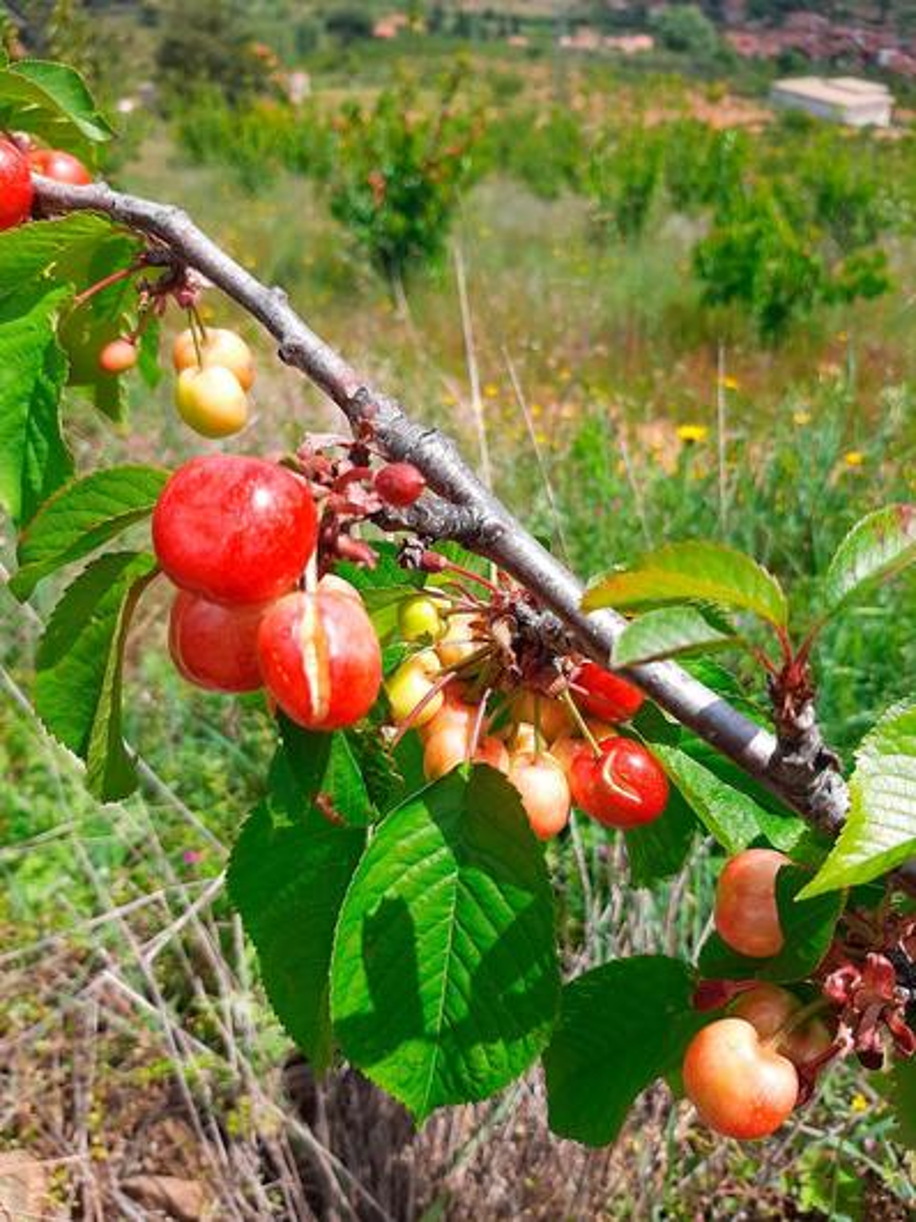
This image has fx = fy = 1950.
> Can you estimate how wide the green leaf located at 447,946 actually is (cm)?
3.7
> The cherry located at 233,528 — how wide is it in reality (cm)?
2.3
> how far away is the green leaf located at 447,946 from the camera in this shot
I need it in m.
0.334
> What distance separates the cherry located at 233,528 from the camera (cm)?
26.6
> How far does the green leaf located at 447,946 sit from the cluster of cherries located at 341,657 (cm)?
8.2
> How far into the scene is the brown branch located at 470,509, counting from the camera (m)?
0.308
